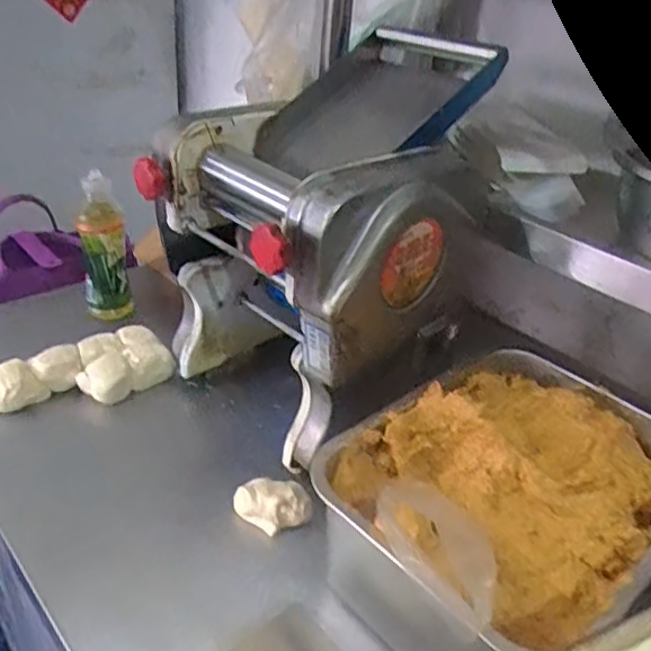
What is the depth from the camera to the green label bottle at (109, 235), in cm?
97.7
